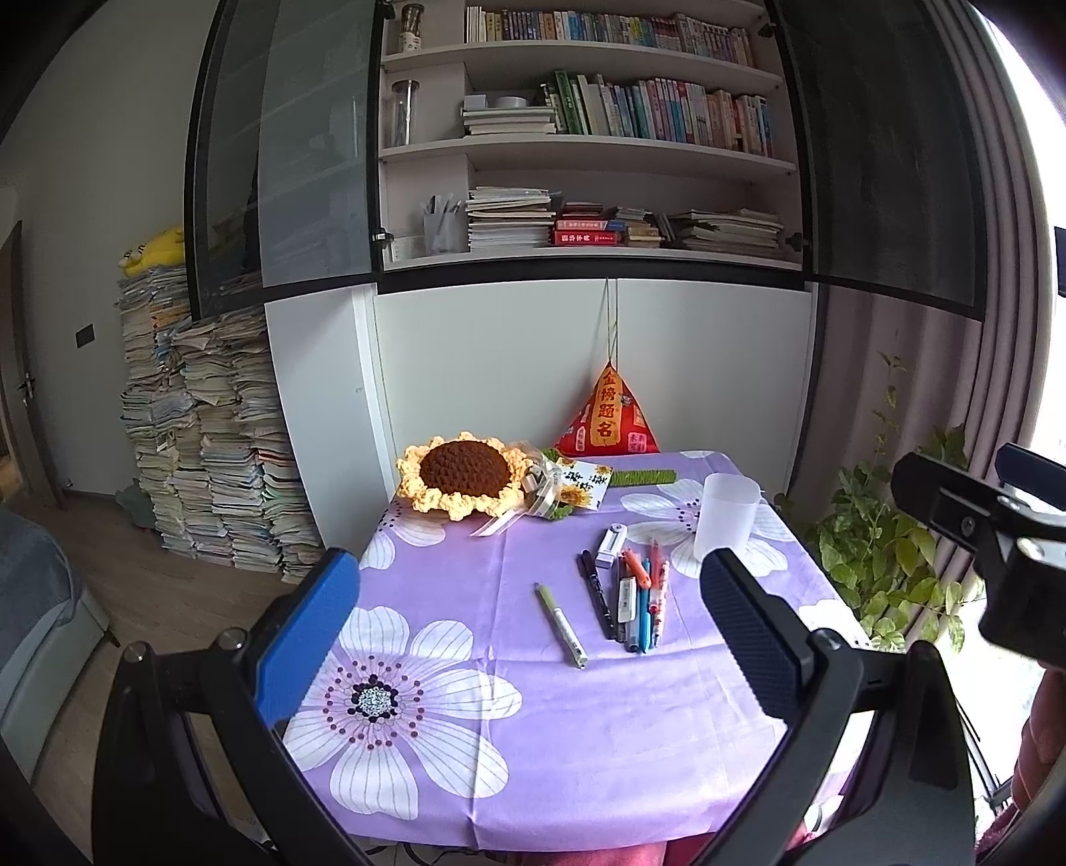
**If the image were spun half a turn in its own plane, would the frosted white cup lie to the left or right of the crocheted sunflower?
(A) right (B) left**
B

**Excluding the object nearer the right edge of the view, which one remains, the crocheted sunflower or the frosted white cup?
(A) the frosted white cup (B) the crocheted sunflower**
B

